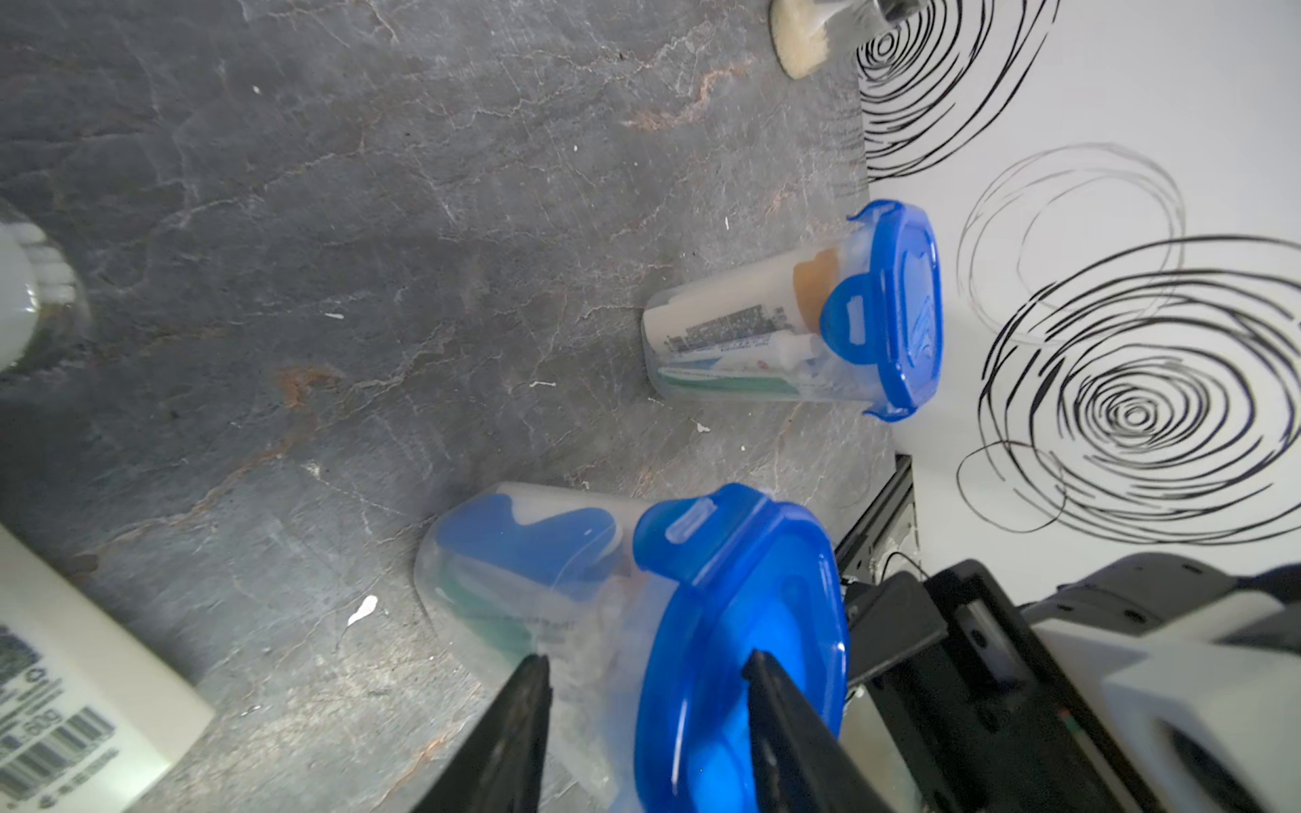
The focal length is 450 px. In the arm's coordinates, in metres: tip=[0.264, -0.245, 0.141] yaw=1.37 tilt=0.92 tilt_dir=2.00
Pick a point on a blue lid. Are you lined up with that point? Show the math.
Blue lid: pixel (738, 605)
Spot straight below the gripper: (646, 668)
Offset right in the picture ~ 0.013 m
Offset up in the picture ~ 0.012 m
Picture right, in the arm's axes = (cos(yaw), sin(yaw)) = (cos(1.37), sin(1.37)) = (0.199, 0.980)
Picture up, in the arm's axes = (-sin(yaw), cos(yaw)) = (-0.980, 0.199)
Move = offset right * picture right + offset up * picture up = 0.013 * (0.199, 0.980) + 0.012 * (-0.980, 0.199) = (-0.009, 0.015) m
Target = tip + move = (0.264, -0.245) + (-0.009, 0.015) = (0.255, -0.230) m
Length of the move = sqrt((-0.009)**2 + 0.015**2) = 0.017 m
Lined up (within 0.02 m)? 0.017 < 0.02, so yes
